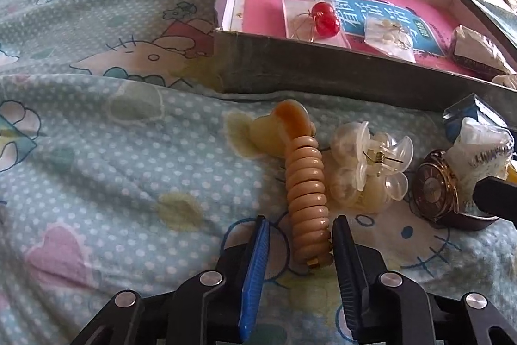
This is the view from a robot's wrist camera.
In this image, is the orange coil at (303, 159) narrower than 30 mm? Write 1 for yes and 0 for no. 1
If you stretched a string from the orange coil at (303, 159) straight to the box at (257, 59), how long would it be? 55 mm
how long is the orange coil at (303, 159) 58 mm
